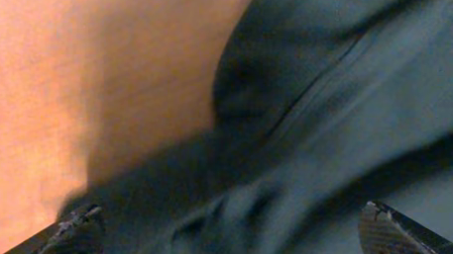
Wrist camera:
Query: how far in front of the tool tip is the black garment @ <382, 90>, along the approach
Answer in meters.
Result: 0.094
Query: How should I move — left/right, up/down — so the gripper aims at the black garment @ <382, 90>? Answer in meters. Positive means right and down.
Result: 0.083, -0.001
